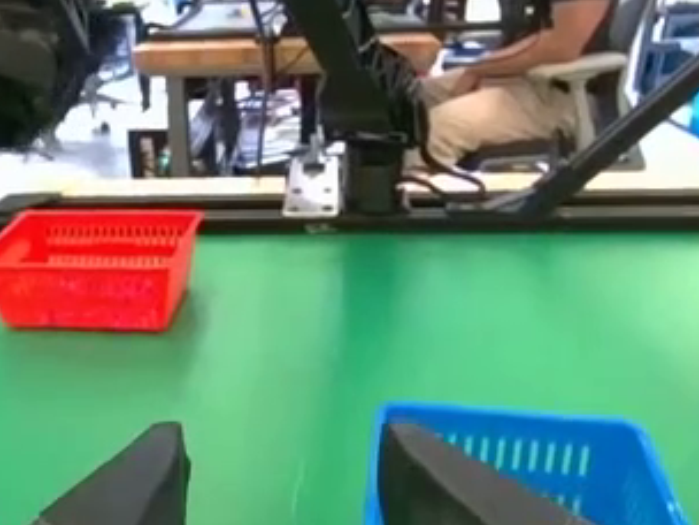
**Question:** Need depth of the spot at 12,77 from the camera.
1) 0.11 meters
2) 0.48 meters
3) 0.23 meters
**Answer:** 3)

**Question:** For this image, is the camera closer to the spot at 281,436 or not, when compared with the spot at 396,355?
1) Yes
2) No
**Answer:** 1)

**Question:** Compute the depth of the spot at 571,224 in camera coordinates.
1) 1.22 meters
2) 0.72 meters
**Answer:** 2)

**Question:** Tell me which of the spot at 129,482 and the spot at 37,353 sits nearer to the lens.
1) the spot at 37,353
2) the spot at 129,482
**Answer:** 2)

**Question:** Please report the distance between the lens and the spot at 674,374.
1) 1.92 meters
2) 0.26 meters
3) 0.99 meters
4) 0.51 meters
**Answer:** 4)

